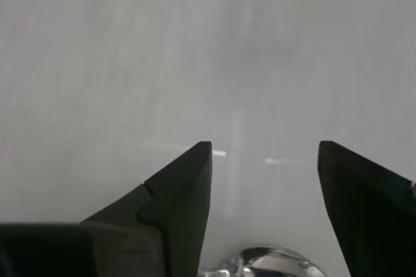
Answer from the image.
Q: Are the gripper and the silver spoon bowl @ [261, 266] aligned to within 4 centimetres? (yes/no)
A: no
